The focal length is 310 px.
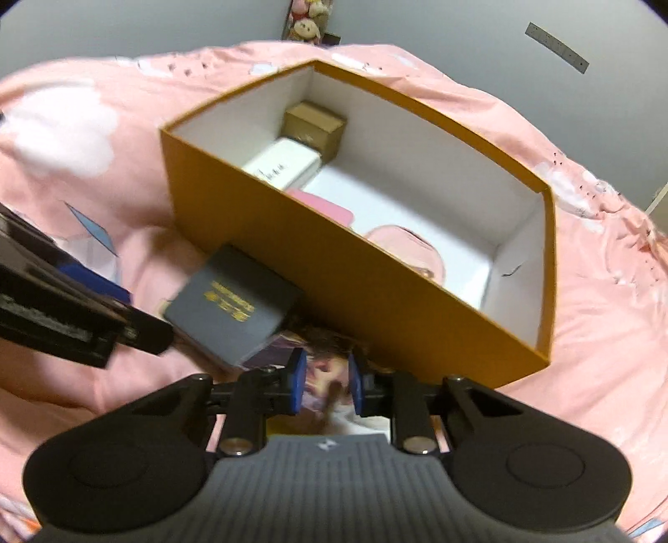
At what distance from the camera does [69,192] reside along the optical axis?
166mm

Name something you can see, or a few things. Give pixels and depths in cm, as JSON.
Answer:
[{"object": "dark gift box", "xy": [234, 304], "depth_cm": 20.9}]

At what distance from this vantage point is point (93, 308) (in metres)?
0.078

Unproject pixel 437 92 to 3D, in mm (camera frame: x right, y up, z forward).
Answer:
(221, 382, 522)

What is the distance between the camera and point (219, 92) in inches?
12.73

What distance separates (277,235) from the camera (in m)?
0.197

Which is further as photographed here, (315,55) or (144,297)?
(315,55)

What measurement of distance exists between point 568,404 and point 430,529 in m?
0.229

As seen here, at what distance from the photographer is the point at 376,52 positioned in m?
0.805

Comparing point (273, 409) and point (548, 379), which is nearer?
point (273, 409)

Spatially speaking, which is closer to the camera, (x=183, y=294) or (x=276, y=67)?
(x=183, y=294)

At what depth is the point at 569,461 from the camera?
40mm

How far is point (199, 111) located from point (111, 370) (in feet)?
0.674

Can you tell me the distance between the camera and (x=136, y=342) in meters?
0.120

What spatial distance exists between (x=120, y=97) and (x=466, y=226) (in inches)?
15.96

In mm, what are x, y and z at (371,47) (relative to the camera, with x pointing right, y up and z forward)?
(149, 797, 842)

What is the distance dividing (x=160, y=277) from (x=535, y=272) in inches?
12.43

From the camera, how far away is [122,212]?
0.684 ft
